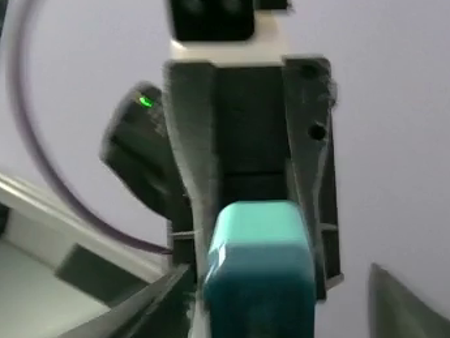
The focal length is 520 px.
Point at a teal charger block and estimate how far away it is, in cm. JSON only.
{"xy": [258, 283], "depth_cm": 11.7}
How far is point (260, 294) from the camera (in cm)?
11.7
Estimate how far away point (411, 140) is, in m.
0.667
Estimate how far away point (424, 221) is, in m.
0.710
